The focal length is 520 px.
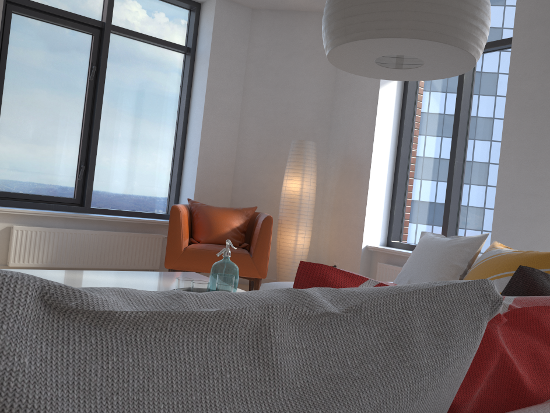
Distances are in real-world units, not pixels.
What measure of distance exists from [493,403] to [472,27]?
1.42 m

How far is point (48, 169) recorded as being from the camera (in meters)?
4.96

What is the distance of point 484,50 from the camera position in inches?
181

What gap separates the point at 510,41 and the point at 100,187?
4.05 m

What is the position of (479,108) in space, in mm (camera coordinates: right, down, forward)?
(1822, -868, 4626)

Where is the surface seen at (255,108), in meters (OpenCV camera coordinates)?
(-0.21, -1.06, 5.63)

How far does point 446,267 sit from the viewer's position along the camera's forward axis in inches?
113

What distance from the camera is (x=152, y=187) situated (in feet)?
18.4

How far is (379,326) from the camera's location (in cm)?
42

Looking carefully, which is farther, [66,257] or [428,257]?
[66,257]

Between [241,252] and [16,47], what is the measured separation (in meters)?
2.83

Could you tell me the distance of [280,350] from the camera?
0.36 m

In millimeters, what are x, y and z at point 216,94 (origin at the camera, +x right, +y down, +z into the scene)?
(-625, -1181, 5460)

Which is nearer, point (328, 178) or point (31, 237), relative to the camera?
point (31, 237)

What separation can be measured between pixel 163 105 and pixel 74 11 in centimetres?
125

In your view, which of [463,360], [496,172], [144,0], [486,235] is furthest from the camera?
[144,0]

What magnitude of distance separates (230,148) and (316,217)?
3.92 feet

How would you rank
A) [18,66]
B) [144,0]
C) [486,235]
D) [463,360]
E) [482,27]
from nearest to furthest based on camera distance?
[463,360] → [482,27] → [486,235] → [18,66] → [144,0]

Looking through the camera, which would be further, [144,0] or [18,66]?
[144,0]

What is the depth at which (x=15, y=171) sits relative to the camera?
4.79 metres

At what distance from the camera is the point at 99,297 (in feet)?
1.01

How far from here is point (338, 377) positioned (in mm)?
374

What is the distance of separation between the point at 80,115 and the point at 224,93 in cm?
148
